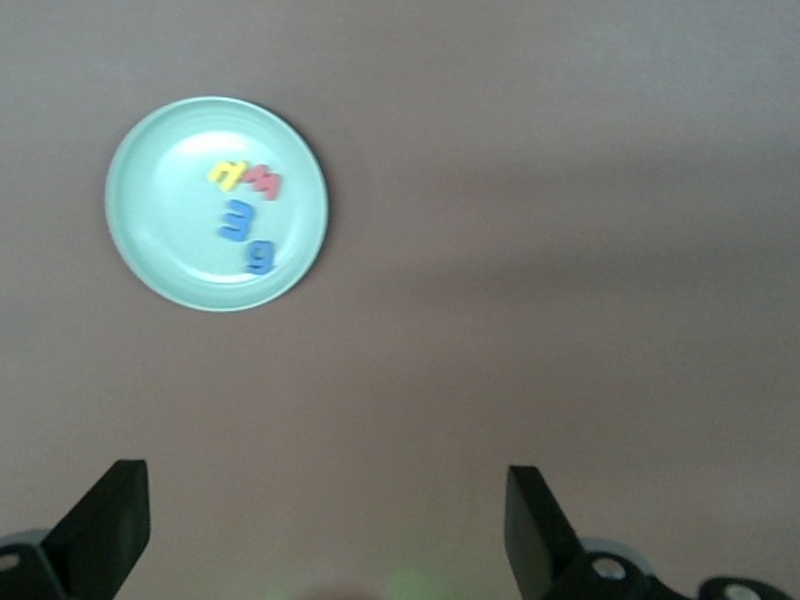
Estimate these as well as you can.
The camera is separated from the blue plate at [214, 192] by 22.5 inches.
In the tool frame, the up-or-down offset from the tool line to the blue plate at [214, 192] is 3.7 inches up.
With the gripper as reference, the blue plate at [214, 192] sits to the left.
